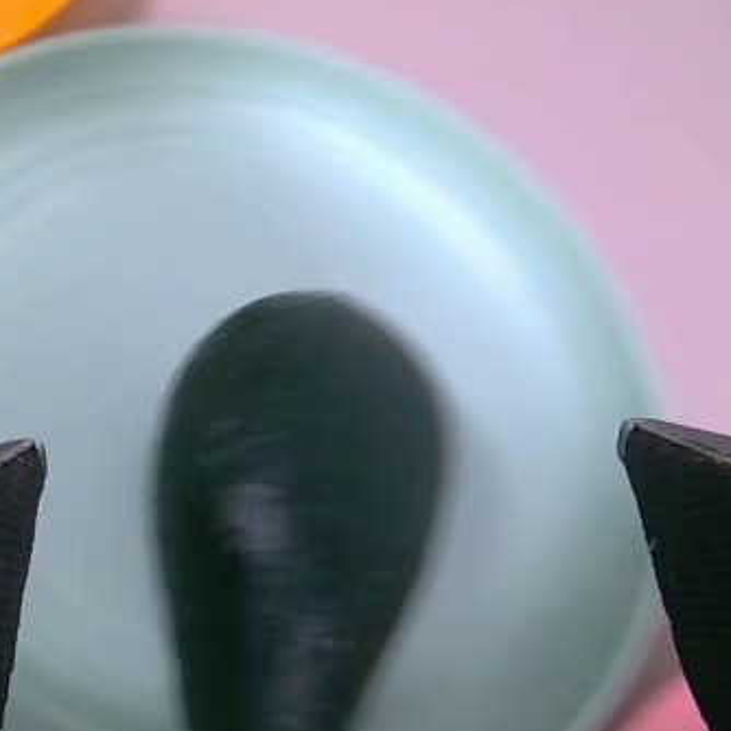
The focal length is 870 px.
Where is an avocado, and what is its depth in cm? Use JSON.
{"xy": [298, 557], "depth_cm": 14.0}
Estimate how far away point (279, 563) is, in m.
0.139
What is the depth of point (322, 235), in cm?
22.9
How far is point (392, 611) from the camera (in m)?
0.150
